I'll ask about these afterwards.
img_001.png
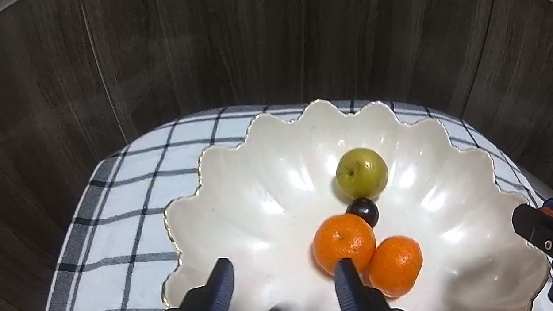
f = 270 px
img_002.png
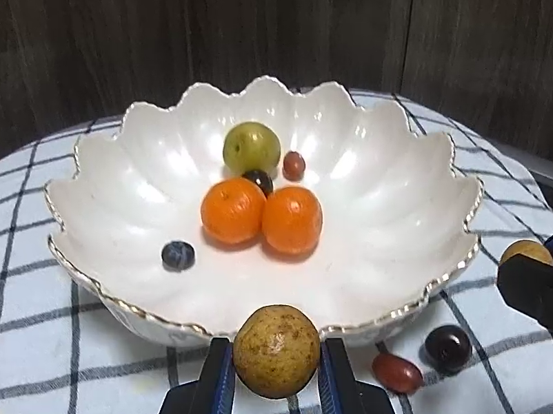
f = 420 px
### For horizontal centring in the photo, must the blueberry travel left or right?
Right

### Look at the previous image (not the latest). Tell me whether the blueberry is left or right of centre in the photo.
Right

